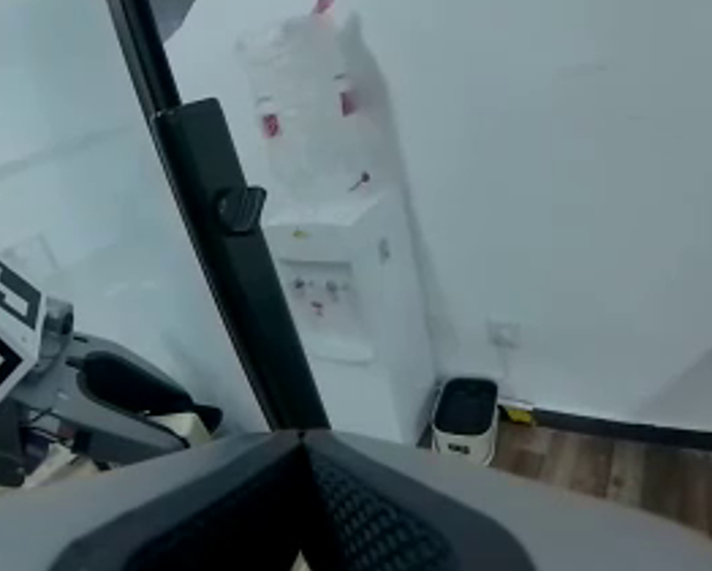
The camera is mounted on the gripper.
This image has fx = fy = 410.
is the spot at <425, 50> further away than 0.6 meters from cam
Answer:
Yes.
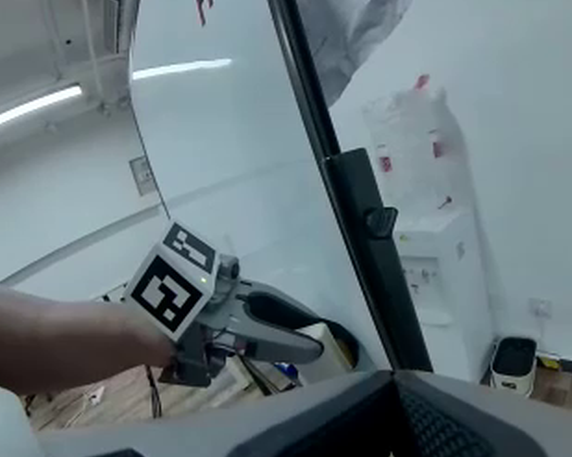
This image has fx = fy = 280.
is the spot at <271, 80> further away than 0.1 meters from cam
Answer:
Yes.
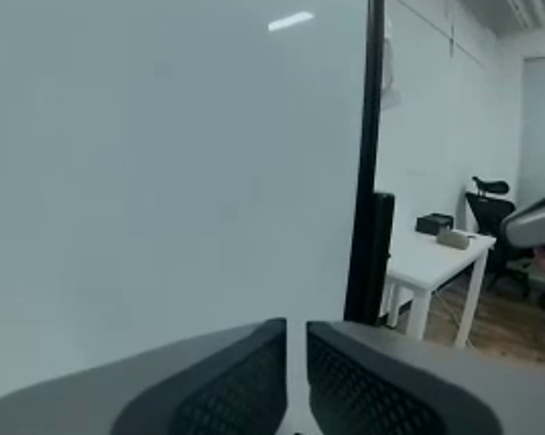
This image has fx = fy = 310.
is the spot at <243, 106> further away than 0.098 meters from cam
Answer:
Yes.
